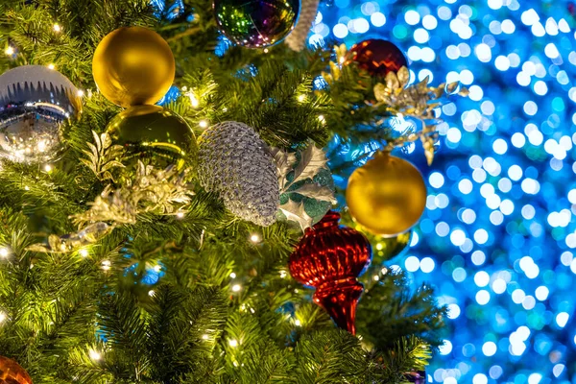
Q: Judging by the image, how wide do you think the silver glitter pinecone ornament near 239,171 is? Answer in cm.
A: Around 8.9cm, I'd say.
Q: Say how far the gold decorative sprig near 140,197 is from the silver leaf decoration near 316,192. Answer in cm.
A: 28.5cm
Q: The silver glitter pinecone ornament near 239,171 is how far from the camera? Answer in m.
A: It's about 1.190m away.
